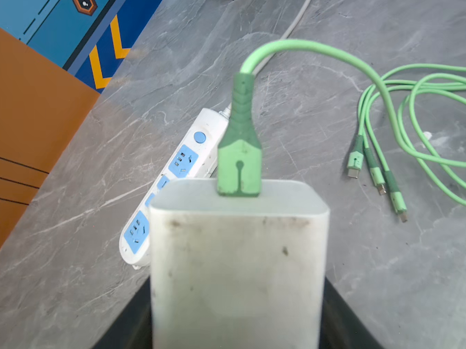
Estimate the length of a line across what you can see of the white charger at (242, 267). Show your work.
Actual size ≈ 5.0 cm
Edges: (150, 267), (325, 267)
Size in pixels = 325 - 150 = 175 px
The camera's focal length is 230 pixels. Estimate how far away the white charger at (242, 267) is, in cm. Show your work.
Depth = focal length · actual size / size in pixels = 230 · 5.0 / 175 = 6.6 cm
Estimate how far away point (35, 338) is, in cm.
31.6
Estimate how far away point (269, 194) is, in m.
0.08
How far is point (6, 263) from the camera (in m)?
0.43
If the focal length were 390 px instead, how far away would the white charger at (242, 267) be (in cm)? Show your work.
Depth = focal length · actual size / size in pixels = 390 · 5.0 / 175 = 11.1 cm
